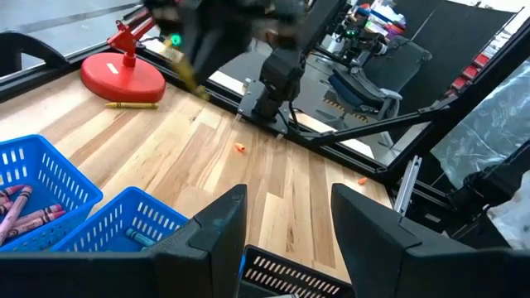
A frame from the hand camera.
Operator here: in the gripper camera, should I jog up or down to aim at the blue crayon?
Down
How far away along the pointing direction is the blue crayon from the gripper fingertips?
~161 millimeters
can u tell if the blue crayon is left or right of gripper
Left
